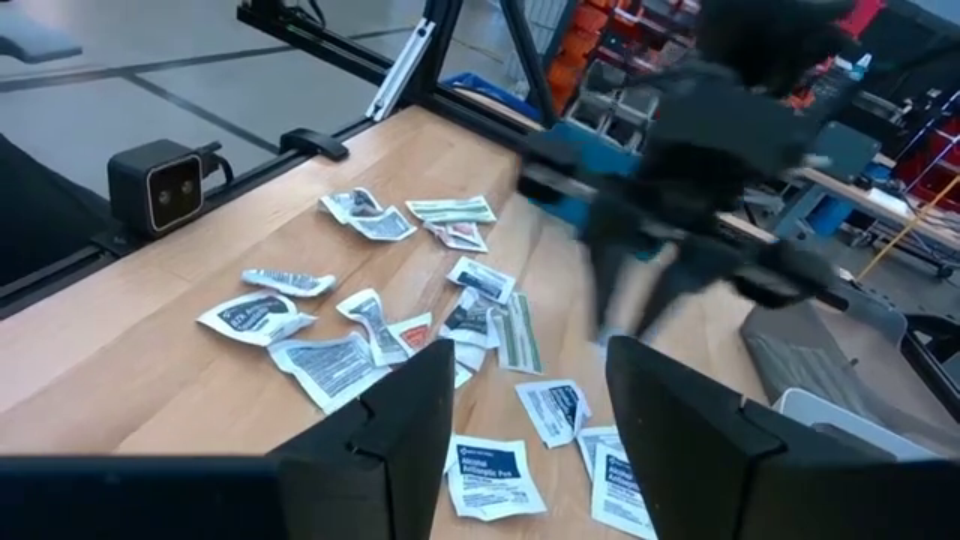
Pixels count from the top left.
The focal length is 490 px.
Tell me whether the small white packet at (258,317) is left or right of the end effector.
left

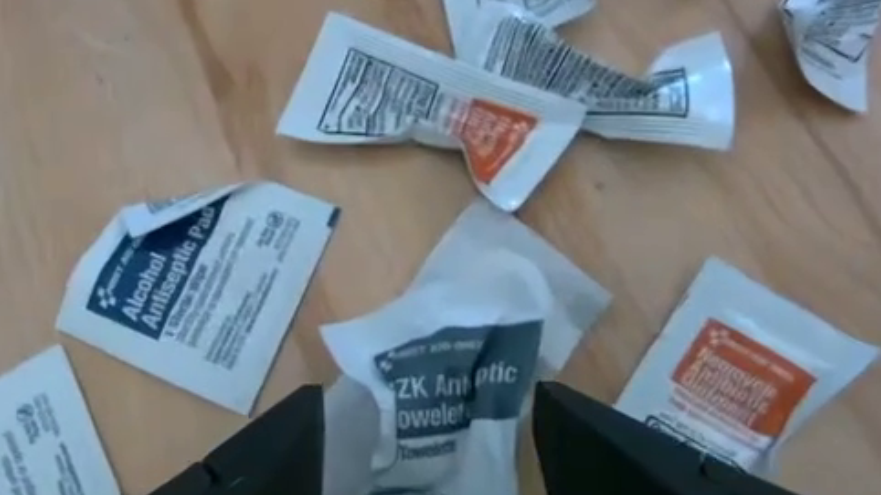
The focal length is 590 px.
Tell me whether the small packet at (671,108) is left or right of the end effector.
right

